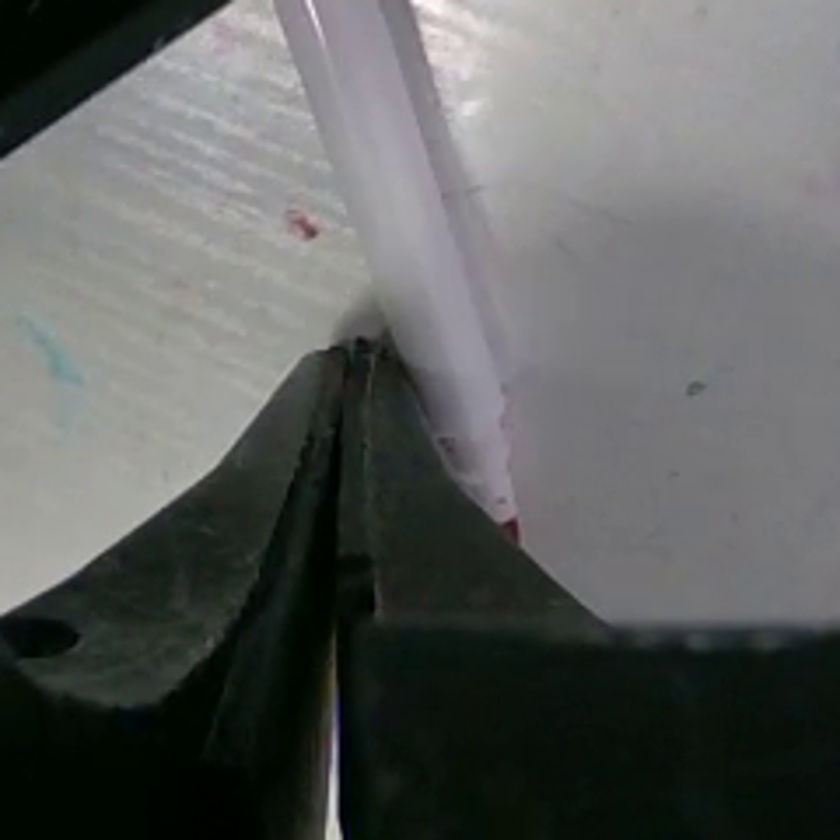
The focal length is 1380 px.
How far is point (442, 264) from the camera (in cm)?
14.2
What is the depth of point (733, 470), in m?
0.144
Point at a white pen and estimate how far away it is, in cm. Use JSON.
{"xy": [344, 1], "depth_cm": 13.3}
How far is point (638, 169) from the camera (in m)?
0.135
